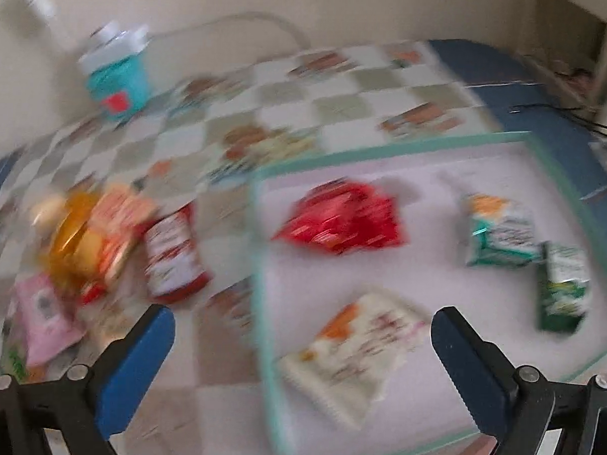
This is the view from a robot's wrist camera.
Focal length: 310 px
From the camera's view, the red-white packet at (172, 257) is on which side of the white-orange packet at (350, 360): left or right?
Left

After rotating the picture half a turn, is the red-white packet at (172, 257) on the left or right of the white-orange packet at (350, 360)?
Right

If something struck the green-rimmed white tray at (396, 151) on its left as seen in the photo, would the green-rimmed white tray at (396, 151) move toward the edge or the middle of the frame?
The edge

